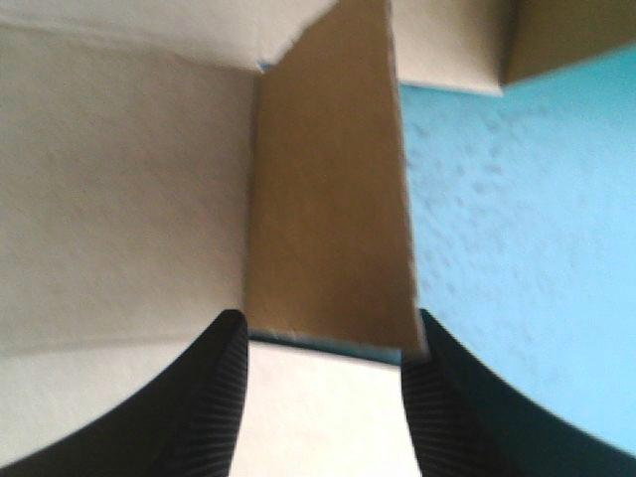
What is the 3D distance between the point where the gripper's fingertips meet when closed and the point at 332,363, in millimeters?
95

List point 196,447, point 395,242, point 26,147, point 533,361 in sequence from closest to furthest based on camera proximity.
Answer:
point 196,447 → point 395,242 → point 26,147 → point 533,361

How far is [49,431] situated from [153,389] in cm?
11.3

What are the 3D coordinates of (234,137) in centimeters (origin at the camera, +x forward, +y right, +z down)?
(17.8, -3.0, -2.8)

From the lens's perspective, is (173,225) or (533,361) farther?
(533,361)

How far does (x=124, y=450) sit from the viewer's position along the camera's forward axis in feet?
0.21

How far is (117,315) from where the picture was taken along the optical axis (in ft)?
0.56

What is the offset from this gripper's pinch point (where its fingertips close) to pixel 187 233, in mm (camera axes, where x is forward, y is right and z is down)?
(52, -47, -26)

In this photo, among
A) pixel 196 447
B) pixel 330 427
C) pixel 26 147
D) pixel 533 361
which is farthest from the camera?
pixel 533 361

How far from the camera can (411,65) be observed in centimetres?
20.4

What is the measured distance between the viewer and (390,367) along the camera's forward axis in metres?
0.22

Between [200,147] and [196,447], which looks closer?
[196,447]

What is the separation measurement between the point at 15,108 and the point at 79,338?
7.6cm

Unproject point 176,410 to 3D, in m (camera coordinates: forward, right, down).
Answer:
(0.076, -0.022, 0.030)

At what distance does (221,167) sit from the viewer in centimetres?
17.7

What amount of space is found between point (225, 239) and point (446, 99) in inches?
4.44

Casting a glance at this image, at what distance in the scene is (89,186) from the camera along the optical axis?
0.524ft

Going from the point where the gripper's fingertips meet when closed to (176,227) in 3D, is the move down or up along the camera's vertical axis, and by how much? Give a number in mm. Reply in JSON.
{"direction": "up", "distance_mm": 28}

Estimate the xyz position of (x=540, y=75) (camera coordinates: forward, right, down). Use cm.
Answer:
(21.3, 9.6, -6.0)

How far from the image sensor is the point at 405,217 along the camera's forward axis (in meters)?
0.10

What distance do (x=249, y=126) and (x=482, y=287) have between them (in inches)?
5.46

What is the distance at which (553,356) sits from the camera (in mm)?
268

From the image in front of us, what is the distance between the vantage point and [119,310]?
169 millimetres

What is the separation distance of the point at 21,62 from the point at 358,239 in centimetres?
11.5

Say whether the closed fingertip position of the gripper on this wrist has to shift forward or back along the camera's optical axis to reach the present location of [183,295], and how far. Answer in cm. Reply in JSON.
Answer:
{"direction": "forward", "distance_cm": 5.5}

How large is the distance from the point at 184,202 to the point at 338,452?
5.27 inches

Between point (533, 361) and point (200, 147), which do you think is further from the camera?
point (533, 361)
